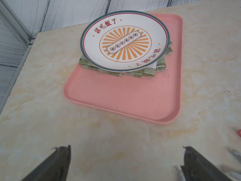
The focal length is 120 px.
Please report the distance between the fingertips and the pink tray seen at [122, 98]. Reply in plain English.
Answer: The straight-line distance between the gripper tips and the pink tray seen at [122, 98] is 0.127 m.
